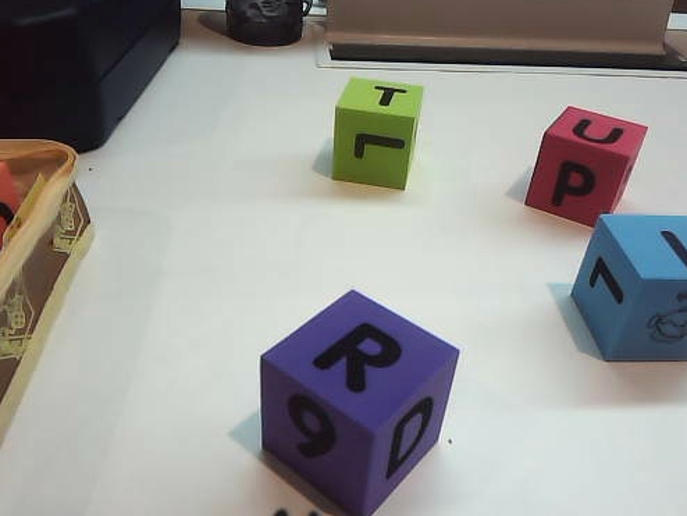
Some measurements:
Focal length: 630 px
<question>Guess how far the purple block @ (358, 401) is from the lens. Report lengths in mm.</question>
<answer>Approximately 199 millimetres</answer>
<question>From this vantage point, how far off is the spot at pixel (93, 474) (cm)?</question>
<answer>Approximately 23.1 centimetres</answer>
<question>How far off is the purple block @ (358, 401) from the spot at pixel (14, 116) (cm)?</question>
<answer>Approximately 30.6 centimetres</answer>
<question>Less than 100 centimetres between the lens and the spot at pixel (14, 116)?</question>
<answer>Yep</answer>
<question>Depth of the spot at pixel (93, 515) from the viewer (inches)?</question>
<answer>Approximately 8.6 inches</answer>
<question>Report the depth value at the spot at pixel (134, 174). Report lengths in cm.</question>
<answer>Approximately 40.9 centimetres</answer>
